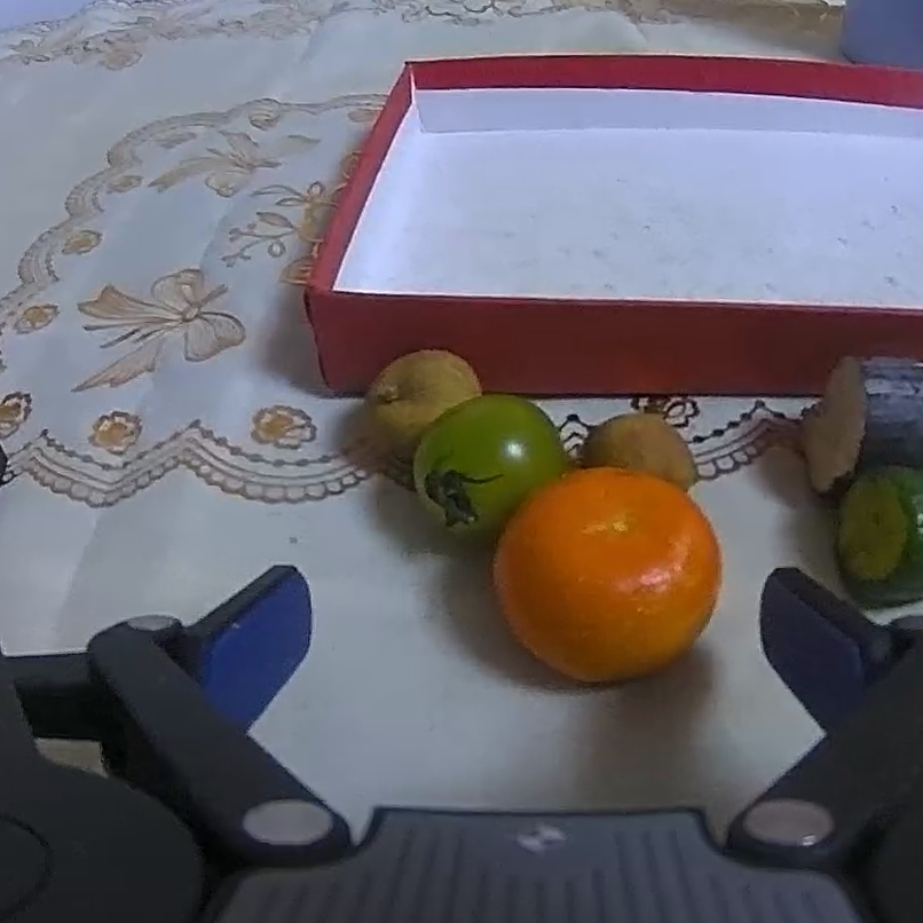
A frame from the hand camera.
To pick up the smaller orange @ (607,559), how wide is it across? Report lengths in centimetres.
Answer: About 4.5 centimetres, judging by the image.
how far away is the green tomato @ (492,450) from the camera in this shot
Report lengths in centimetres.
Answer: The camera is 18.6 centimetres from the green tomato @ (492,450).
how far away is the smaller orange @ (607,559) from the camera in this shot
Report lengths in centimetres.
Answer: 15.9 centimetres or so.
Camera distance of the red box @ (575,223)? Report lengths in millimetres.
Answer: 312 millimetres, roughly.
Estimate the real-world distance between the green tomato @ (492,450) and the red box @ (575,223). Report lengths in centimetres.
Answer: The distance is about 14.7 centimetres.
